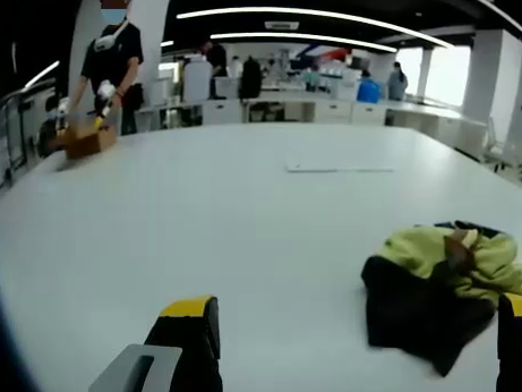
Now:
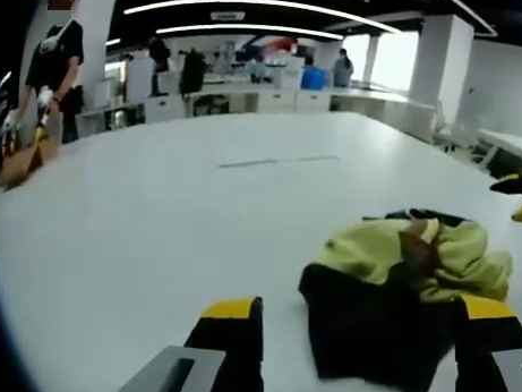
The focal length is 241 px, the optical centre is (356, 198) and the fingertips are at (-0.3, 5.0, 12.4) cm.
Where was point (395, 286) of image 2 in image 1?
[435, 281]
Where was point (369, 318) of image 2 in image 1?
[414, 303]
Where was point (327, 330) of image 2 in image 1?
[379, 310]
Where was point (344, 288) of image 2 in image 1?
[398, 278]
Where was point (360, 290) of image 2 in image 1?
[409, 281]
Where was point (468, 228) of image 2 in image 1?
[501, 239]
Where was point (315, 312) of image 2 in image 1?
[372, 295]
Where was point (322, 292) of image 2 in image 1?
[380, 280]
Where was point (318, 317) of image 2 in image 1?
[374, 300]
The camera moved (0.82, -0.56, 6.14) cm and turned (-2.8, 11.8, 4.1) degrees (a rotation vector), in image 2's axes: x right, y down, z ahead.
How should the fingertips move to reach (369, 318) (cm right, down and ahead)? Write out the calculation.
Match in image 1: (414, 303)
Lens distortion: large, but it has little effect on this depth
With the camera's turn undone = (414, 303) rotated by (2.8, -11.8, -4.1) degrees = (369, 284)
Shift in y = 284 - 318 = -34 px
Pixels from centre = 284 - 198 = 86 px
Depth = (focal length × move down - pixels from centre × move ahead) / shift = (241 × (-0.56) - 86 × 6.14) / (-34) = (-134.96 - 528.04) / (-34) = -663 / (-34) = 19.5 cm
Right of the camera ≈ 1.1 cm
Down from the camera ≈ 10.7 cm
From the fingertips = (right, down, depth) - fingertips = (1.1, 10.7, 19.5) - (-0.3, 5.0, 12.4) = (1.4, 5.7, 7.1) cm
Between the fingers? no
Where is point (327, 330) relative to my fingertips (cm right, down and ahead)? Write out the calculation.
Match in image 1: (379, 310)
Lens distortion: too large to triangulate
Estimated depth ≈ 17.5 cm
Right of the camera ≈ -2.4 cm
Down from the camera ≈ 10.8 cm
From the fingertips = (right, down, depth) - fingertips = (-2.4, 10.8, 17.5) - (-0.3, 5.0, 12.4) = (-2.1, 5.8, 5.1) cm
Between the fingers? no
